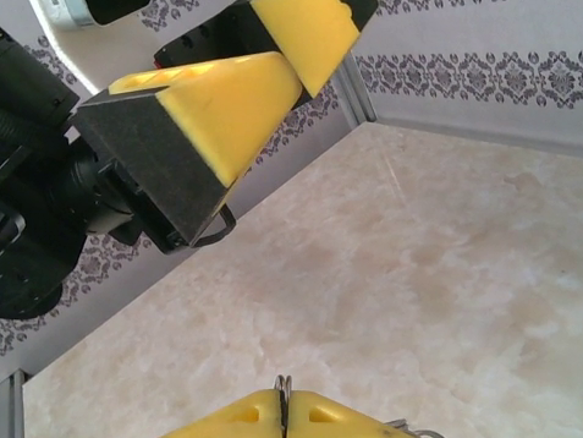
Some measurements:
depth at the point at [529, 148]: 62 cm
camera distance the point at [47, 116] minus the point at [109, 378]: -37 cm
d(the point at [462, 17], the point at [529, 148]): 19 cm
